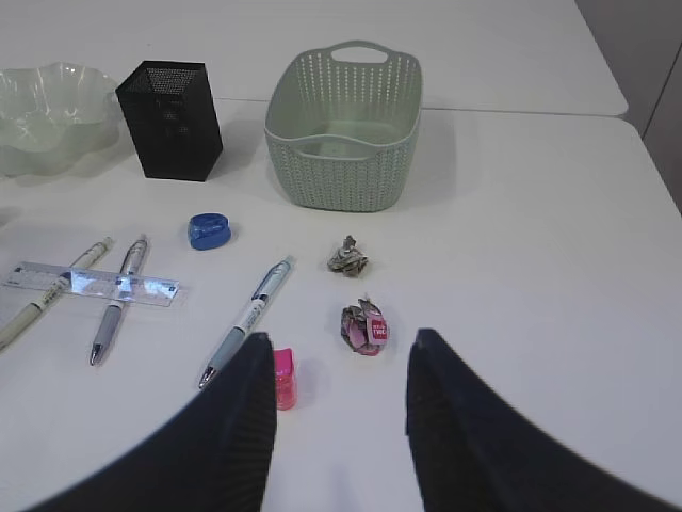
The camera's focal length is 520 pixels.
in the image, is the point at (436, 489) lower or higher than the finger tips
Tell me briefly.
In the image, the point at (436, 489) appears lower than the finger tips.

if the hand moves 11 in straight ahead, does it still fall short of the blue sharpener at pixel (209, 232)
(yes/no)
Yes

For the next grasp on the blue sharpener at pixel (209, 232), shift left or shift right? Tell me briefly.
Left.

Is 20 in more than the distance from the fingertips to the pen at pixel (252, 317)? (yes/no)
Yes

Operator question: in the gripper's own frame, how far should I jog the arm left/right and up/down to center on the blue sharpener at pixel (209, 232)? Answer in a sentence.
You'd move 4.6 in to the left and 5.2 in down.

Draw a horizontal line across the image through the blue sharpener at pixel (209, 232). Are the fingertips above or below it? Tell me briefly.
In the image, the fingertips are below the blue sharpener at pixel (209, 232).

